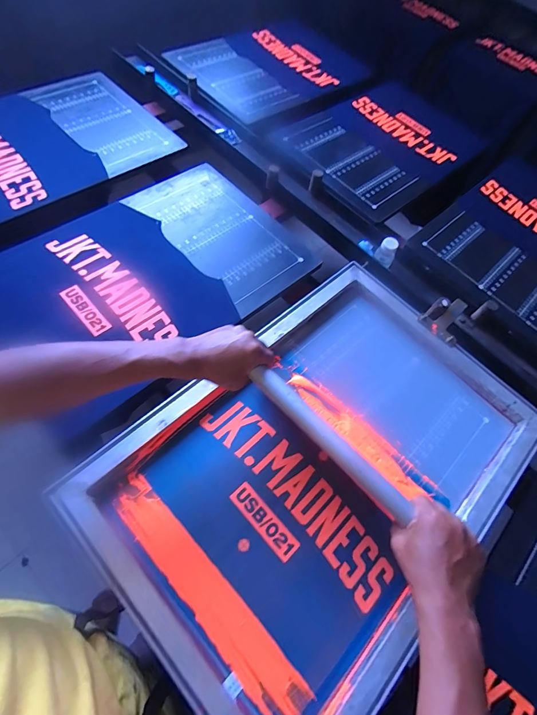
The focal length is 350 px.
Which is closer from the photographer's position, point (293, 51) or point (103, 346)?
point (103, 346)

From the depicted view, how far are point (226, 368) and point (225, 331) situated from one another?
0.052 m

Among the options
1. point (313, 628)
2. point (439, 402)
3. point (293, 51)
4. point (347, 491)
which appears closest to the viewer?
point (313, 628)

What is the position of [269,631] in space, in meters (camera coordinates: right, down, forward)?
(0.001, 0.350, 0.441)

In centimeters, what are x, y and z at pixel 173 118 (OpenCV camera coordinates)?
(-26.8, -67.2, 97.1)

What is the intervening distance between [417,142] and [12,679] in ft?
4.154

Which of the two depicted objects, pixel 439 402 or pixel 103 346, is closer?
pixel 103 346

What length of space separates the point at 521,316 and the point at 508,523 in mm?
427

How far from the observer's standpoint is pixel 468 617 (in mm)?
321

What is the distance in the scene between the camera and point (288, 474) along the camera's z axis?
53.5 cm

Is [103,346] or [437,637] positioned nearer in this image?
[437,637]

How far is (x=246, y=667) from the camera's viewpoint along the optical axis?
0.422m

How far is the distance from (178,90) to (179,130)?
0.328 feet

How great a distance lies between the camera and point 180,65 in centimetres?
98.5

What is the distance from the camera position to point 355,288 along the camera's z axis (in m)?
0.705

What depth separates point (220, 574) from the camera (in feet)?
1.523

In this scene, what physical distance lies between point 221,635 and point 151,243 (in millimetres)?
667

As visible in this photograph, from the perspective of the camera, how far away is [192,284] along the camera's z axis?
689 millimetres

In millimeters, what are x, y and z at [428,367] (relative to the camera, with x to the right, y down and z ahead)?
(297, 19, 642)

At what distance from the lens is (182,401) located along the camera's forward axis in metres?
0.542

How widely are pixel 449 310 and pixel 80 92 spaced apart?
3.358 ft

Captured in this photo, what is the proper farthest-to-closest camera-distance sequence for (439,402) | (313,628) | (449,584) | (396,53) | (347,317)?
(396,53) > (347,317) > (439,402) > (313,628) > (449,584)

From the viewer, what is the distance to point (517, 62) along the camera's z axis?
130.2 cm
